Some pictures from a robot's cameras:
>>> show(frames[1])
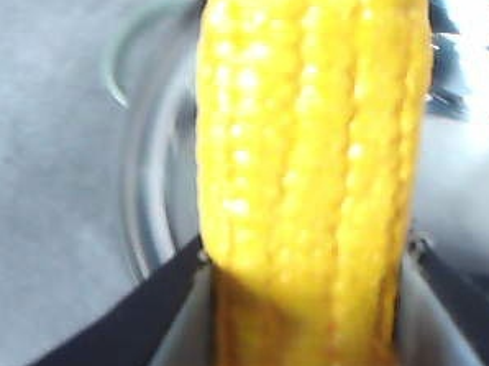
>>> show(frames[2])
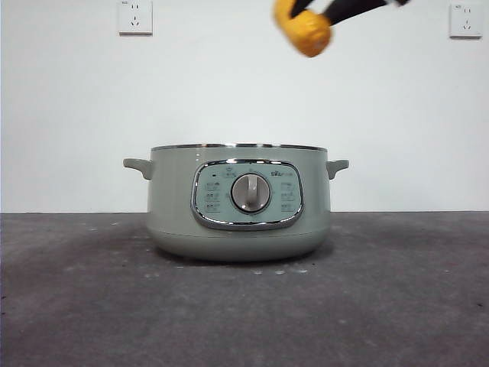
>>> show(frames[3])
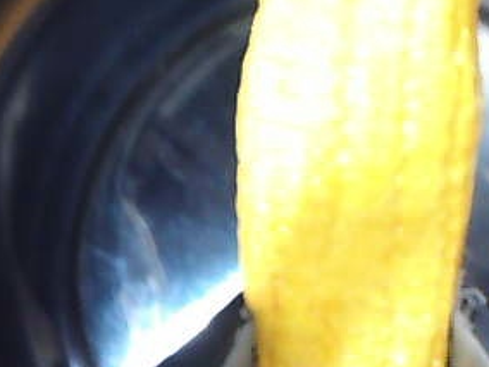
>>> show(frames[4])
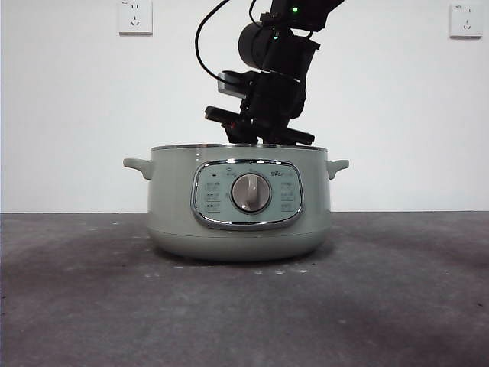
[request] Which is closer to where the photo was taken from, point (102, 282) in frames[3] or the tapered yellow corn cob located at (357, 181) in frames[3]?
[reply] the tapered yellow corn cob located at (357, 181) in frames[3]
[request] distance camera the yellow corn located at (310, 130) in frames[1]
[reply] 10.7cm
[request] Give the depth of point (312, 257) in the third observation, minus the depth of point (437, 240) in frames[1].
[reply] -27.2cm
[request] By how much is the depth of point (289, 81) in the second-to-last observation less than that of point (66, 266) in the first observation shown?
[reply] 37.2cm
